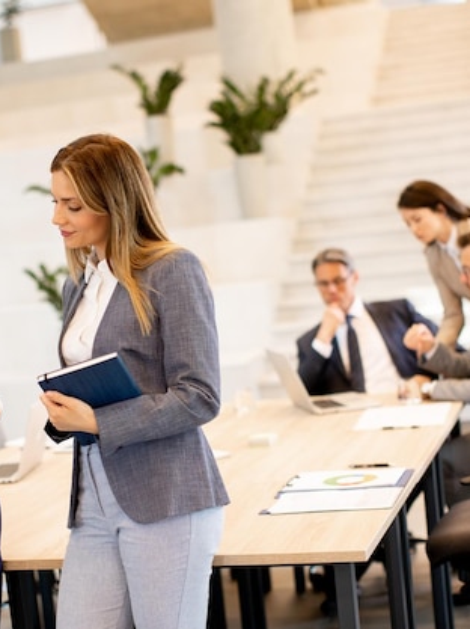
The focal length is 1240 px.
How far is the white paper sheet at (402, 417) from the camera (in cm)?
471.7
